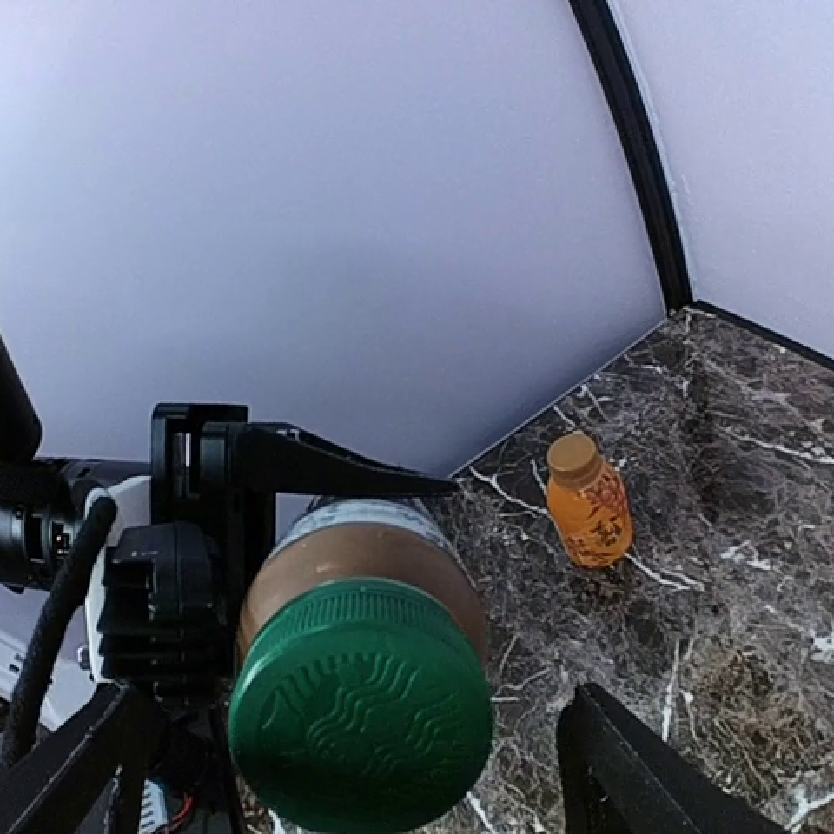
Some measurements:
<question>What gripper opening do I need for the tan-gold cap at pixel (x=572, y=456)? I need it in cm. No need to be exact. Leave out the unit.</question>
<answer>4</answer>
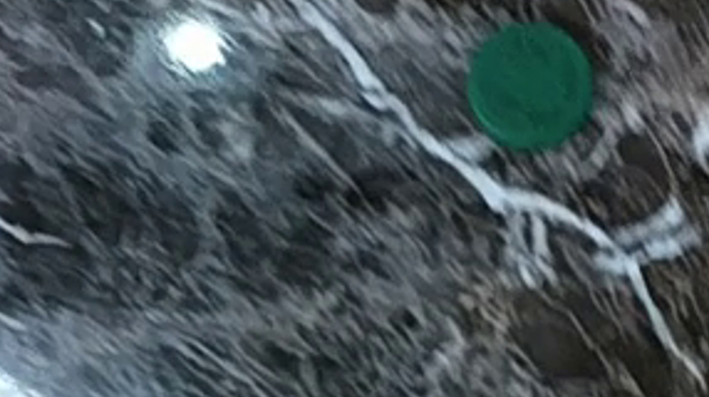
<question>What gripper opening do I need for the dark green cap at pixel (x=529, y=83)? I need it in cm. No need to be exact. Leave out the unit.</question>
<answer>4</answer>
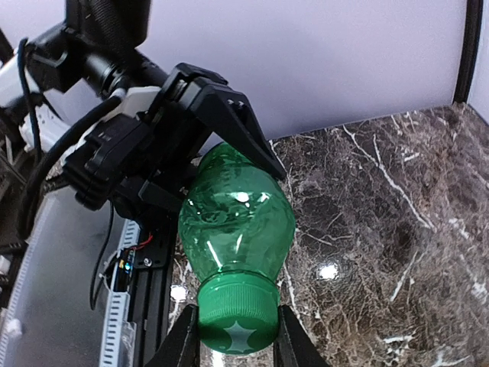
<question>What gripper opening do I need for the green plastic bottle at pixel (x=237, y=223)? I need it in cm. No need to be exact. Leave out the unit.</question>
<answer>5</answer>
